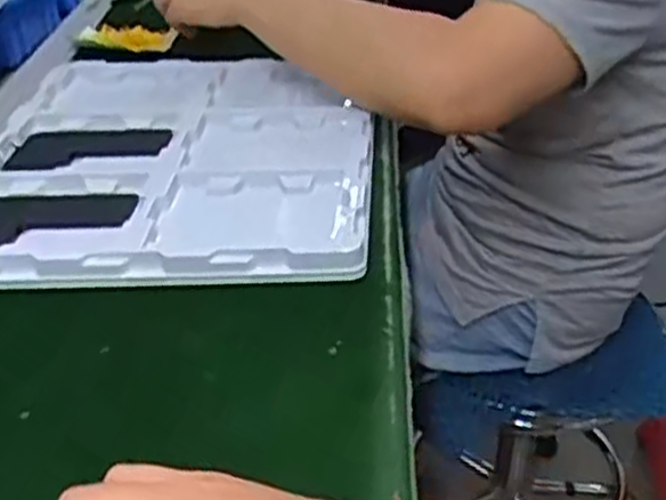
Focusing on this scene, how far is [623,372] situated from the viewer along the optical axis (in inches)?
35.78

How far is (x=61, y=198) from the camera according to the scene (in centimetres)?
60.2

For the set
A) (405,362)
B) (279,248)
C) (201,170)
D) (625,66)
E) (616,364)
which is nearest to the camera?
(405,362)

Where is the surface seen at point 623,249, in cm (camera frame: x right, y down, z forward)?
(28.7, -0.1, 83.4)

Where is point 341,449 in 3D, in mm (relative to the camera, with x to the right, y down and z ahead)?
(4, 94, 414)

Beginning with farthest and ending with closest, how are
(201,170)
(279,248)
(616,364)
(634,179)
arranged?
(616,364) > (634,179) > (201,170) > (279,248)

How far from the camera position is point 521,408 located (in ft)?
2.93

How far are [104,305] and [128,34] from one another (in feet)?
1.40

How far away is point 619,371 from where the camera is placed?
0.91 metres

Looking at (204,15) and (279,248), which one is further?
(204,15)

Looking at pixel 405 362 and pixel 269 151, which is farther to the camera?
pixel 269 151

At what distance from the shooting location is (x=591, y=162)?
0.79m

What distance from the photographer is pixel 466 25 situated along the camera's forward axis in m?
0.64

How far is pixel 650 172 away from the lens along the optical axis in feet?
2.61

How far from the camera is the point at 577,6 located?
2.067 feet

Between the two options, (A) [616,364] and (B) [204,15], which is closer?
(B) [204,15]

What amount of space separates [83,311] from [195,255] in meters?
0.07

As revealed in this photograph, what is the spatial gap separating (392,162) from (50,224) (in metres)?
0.24

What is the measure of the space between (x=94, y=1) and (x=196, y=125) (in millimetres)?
373

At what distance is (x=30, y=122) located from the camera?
2.291 ft

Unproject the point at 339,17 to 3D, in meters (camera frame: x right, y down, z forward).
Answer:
(0.006, -0.186, 0.700)

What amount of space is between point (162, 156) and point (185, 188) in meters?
0.04

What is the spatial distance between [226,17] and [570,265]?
1.300 ft
